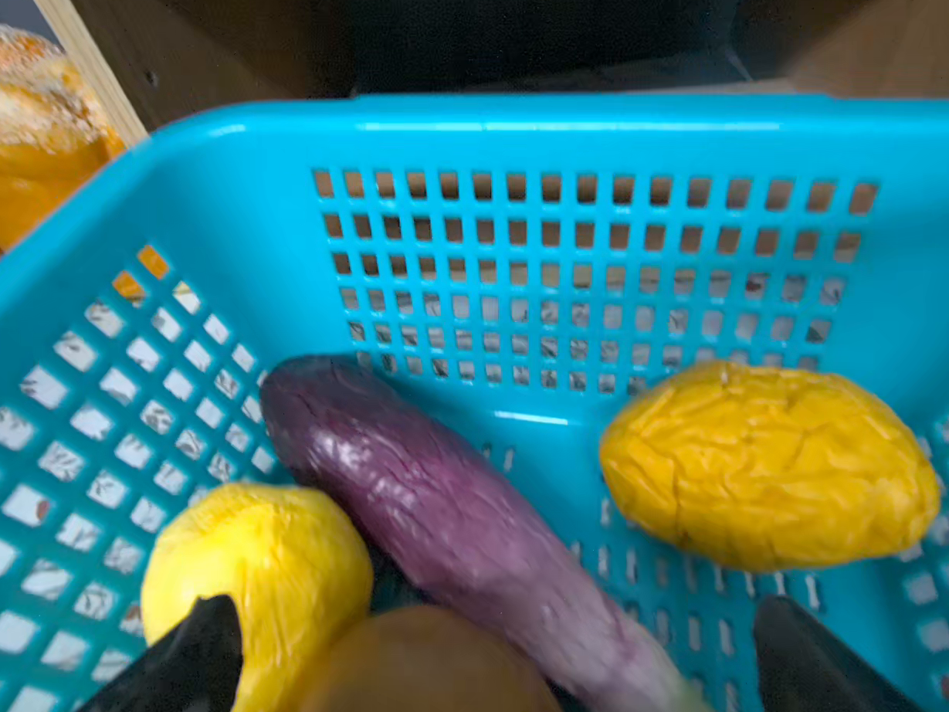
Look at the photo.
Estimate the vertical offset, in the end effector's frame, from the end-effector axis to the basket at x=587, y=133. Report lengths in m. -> Move 0.07 meters up.
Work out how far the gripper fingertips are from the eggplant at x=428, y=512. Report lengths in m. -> That's about 0.05 meters.
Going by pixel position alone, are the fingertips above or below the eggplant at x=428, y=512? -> The fingertips appear below the eggplant at x=428, y=512 in the 2D image.
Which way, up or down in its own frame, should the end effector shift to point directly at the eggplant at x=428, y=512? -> It's down in the gripper's frame.
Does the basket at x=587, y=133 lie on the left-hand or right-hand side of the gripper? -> It's right for the basket at x=587, y=133.
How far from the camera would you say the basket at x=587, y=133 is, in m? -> 0.14 meters, roughly.
